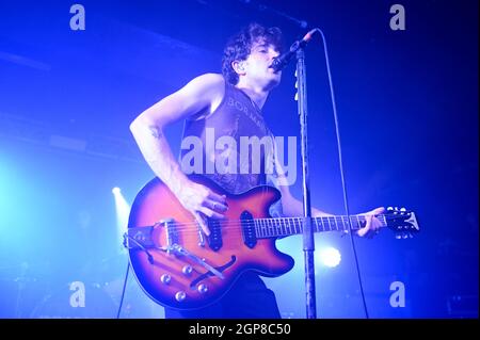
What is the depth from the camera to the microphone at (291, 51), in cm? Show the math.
Edges: (272, 69), (314, 28)
Real size across the line of sight ~ 22.2 cm
Size in the image = sqrt((314 - 272)**2 + (69 - 28)**2) = 59 px
Focal length ~ 410 px
Depth = focal length * real size / size in the image = 410 * 22.2 / 59 = 154.3 cm
